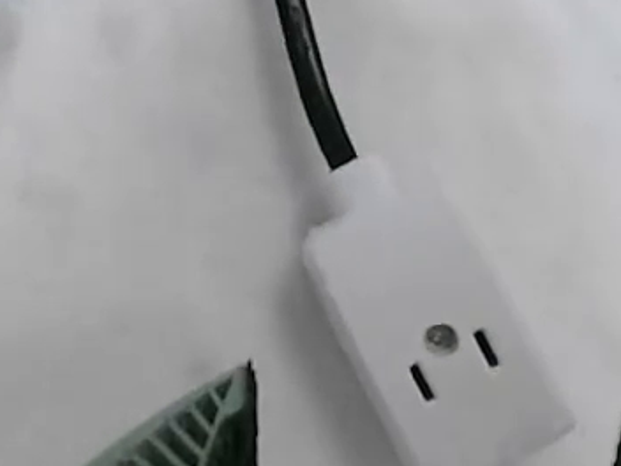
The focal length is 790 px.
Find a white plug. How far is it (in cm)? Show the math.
Position in the image: (431, 332)
Endpoints: (344, 166), (500, 462)
Apparent size = √((500 − 344)² + (462 − 166)²) = 335 px
True size ≈ 5.7 cm
Distance from the camera = focal length × true size ÷ apparent size = 790 × 5.7 ÷ 335 = 13.4 cm
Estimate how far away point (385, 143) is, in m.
0.151
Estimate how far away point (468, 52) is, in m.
0.149
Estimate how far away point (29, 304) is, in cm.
15.2
